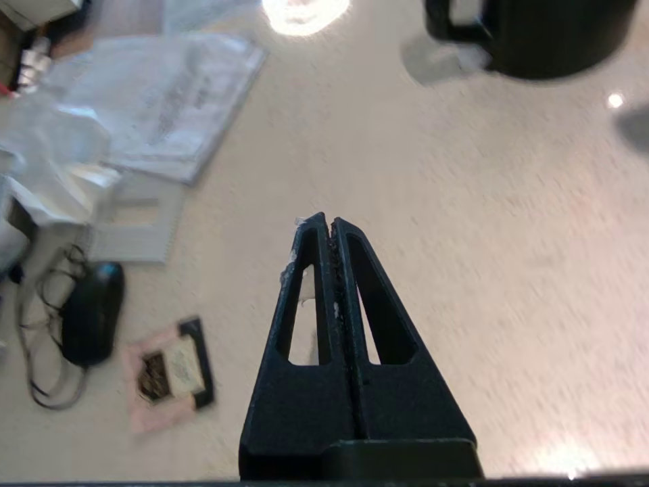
Input: Would you say pixel x=517, y=78 sits under 10 in away from the camera? True or false?
Output: False.
Input: What depth does the camera see the point at x=558, y=33 at? Roughly is fine.
Output: From the viewpoint of this photo, the point at x=558, y=33 is 15 in away.
Input: Determine the additional camera distance of pixel x=238, y=123 over pixel x=549, y=423. Roughly is fine.
Output: Pixel x=238, y=123 is farther from the camera than pixel x=549, y=423 by 8 in.
Input: Pixel x=627, y=154 is how far from the camera? Roughly is fine.
Output: Pixel x=627, y=154 sits 16 in from the camera.
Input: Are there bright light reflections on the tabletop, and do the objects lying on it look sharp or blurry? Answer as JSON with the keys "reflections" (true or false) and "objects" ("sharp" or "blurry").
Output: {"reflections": true, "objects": "blurry"}
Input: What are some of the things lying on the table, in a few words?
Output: Black mug, computer mouse, pink packet, plastic bags
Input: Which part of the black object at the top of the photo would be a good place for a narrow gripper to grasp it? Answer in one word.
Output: Handle
